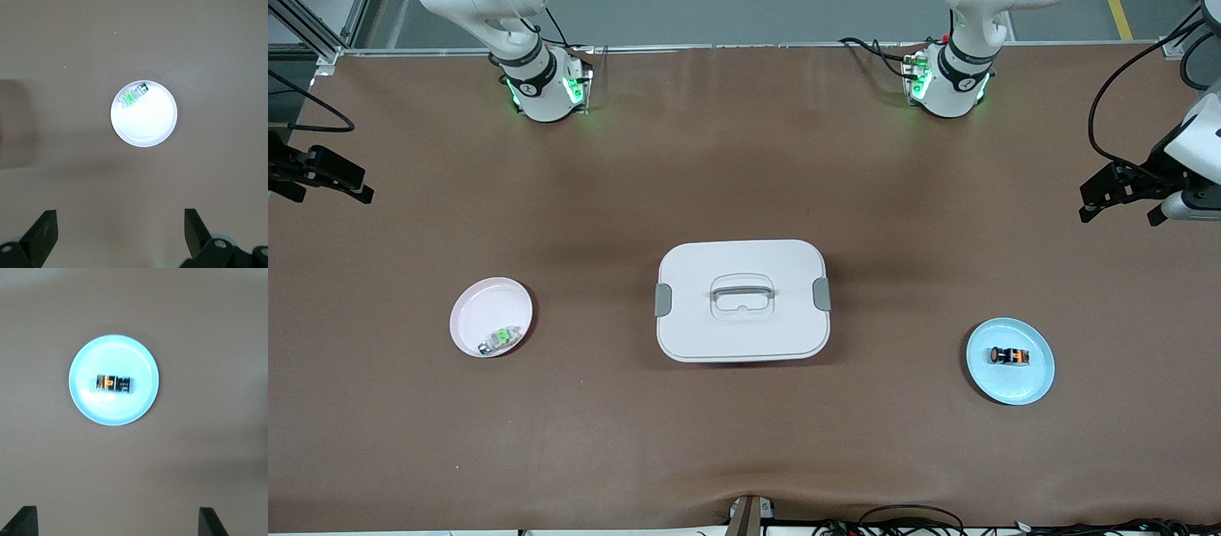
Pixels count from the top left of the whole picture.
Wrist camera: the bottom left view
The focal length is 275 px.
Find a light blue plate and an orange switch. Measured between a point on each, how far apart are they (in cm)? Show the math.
Light blue plate: at (87, 397), depth: about 57.8 cm
Orange switch: at (113, 384), depth: about 54.5 cm
Offset across the image: about 6.3 cm
Depth offset = 57.8 - 54.5 = 3.3 cm
Total distance = sqrt(offset across the image^2 + depth offset^2) = sqrt(6.3^2 + 3.3^2) = 7.1 cm
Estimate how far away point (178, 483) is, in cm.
58.4
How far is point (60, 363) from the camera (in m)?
0.585
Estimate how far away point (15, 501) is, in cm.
59.5
